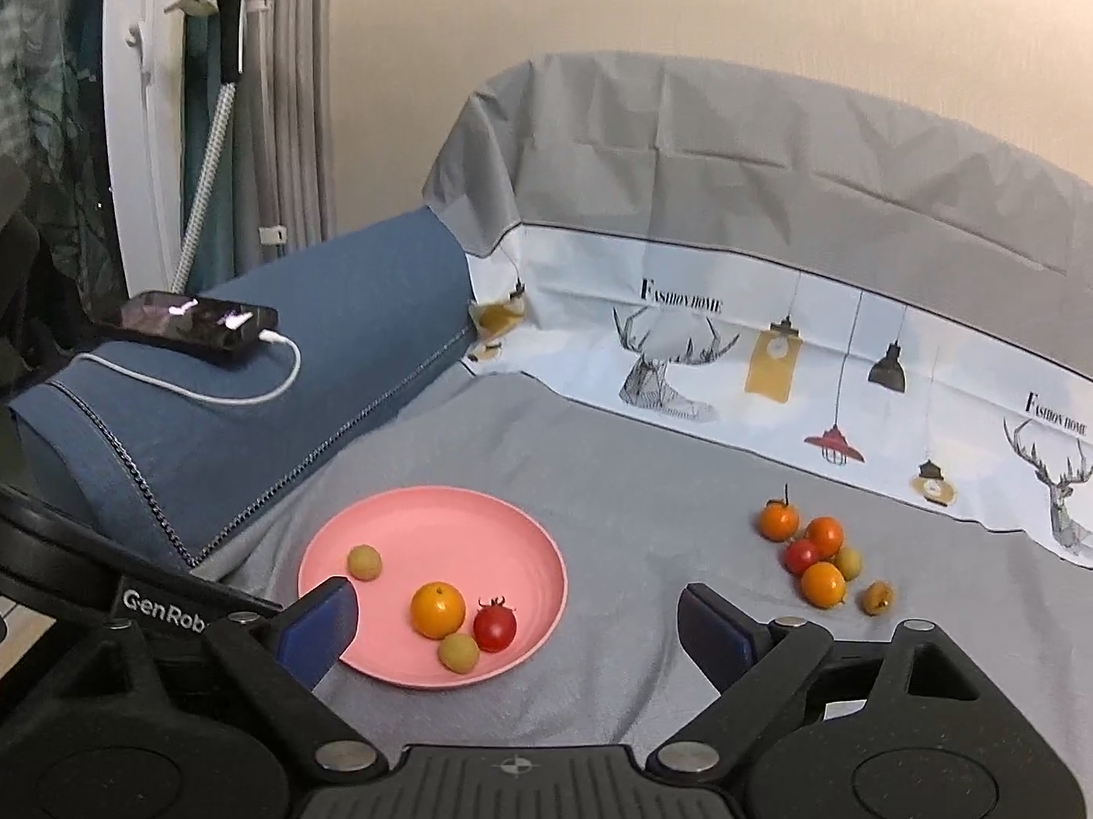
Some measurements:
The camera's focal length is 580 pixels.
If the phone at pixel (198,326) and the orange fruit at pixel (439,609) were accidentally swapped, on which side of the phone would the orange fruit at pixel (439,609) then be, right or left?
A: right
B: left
B
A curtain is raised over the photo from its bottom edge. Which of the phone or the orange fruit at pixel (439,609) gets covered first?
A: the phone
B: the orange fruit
B
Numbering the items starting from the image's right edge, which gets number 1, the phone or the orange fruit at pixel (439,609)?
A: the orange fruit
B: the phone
A
